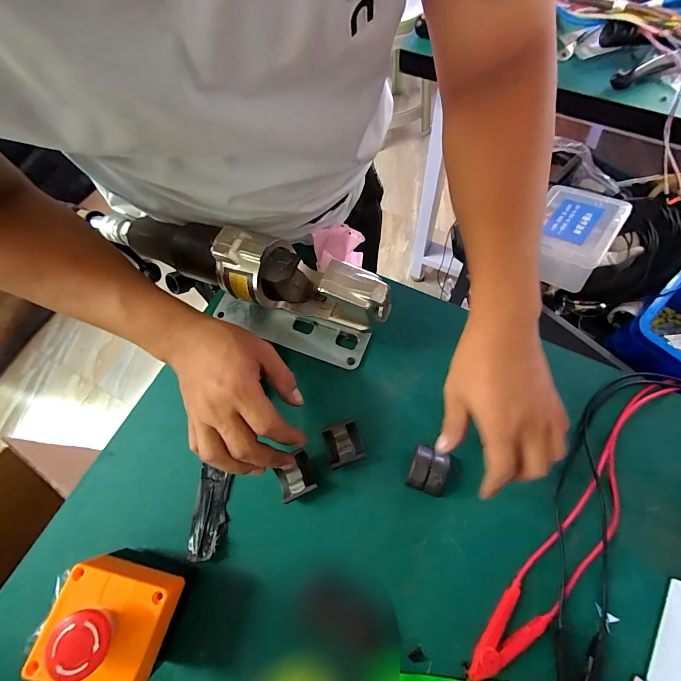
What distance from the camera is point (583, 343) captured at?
481 mm

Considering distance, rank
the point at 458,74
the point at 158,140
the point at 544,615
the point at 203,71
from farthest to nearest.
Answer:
the point at 544,615
the point at 458,74
the point at 158,140
the point at 203,71

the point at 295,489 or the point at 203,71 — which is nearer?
the point at 203,71

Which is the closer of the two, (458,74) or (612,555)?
(458,74)

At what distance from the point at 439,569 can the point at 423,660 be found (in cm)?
6.8

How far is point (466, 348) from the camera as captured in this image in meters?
0.27

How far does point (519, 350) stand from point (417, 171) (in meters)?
1.57

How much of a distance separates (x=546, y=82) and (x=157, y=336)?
1.177 ft

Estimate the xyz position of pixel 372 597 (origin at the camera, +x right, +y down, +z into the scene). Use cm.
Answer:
(2.9, 22.5, 29.1)

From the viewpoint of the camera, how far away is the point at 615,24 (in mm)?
495

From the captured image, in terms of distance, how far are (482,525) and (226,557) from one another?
0.798ft

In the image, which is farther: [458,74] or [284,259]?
[284,259]

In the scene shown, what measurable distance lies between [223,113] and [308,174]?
0.11 metres

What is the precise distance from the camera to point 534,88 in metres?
0.24

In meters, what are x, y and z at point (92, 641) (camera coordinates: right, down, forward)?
(-0.165, 0.202, 0.235)

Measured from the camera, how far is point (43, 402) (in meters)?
1.44

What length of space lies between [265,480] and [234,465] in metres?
0.08

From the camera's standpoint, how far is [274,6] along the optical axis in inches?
6.80

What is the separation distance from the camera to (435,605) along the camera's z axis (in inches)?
11.43

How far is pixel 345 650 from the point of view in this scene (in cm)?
27.9

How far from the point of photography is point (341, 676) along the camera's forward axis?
0.27m

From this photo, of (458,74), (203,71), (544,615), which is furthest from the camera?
(544,615)

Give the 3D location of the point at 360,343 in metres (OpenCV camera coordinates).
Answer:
(0.025, 0.004, 0.385)
